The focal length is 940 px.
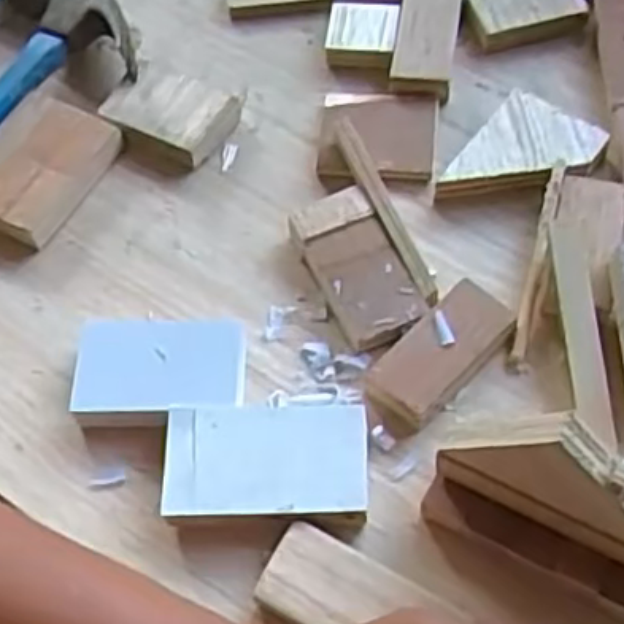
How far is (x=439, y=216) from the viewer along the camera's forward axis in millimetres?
514

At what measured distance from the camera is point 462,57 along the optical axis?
0.572m

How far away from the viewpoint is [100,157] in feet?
1.771

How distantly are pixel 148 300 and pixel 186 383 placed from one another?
2.74 inches

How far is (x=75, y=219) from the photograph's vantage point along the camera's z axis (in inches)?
20.62

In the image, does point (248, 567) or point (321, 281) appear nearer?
point (248, 567)

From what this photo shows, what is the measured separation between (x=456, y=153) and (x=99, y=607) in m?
0.321

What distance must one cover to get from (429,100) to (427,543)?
10.22 inches

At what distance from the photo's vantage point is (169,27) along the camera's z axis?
0.602 metres

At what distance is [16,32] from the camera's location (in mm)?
595

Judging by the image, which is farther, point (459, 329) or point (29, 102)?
point (29, 102)

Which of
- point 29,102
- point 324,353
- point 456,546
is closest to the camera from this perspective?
point 456,546

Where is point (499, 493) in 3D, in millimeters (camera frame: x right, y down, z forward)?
(80, 78, 399)

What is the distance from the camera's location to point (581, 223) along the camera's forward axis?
18.96 inches

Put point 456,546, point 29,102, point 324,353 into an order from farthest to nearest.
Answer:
point 29,102 > point 324,353 > point 456,546

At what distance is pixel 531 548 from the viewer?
399 millimetres

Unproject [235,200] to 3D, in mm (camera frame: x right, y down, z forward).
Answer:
(-42, -61, 530)

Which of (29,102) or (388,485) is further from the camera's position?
(29,102)

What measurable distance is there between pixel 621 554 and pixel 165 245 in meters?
0.281

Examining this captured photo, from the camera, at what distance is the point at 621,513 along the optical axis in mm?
363

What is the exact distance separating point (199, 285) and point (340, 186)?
0.307ft

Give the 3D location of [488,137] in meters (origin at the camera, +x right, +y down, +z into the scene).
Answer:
(0.096, -0.095, 0.517)

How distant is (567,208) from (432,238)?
2.82 inches
